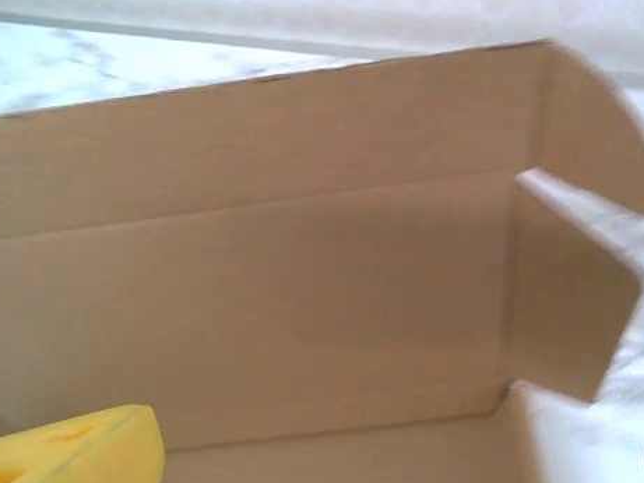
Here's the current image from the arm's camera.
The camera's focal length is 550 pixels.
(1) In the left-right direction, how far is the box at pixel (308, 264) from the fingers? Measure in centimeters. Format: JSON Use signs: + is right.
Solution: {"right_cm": -3.7}
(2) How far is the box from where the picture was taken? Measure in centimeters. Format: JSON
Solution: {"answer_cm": 20.4}
